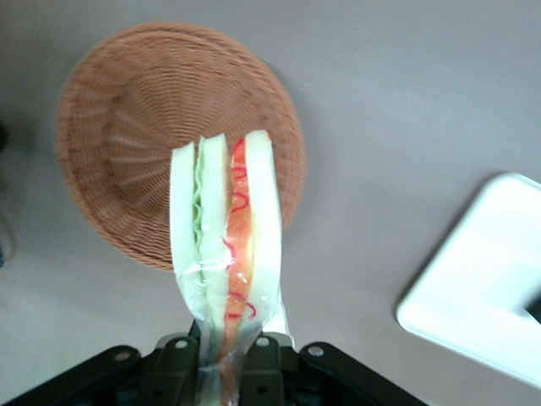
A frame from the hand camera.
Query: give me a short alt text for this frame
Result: Gripper holding a wrapped toy sandwich over a basket
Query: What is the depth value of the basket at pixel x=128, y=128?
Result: 0.417 m
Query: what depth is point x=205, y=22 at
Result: 0.379 m
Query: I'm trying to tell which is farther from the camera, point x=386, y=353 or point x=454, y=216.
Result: Point x=386, y=353
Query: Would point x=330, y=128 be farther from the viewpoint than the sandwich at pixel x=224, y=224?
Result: Yes
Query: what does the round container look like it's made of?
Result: woven wicker or rattan
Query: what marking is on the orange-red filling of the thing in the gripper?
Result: a red squiggly line
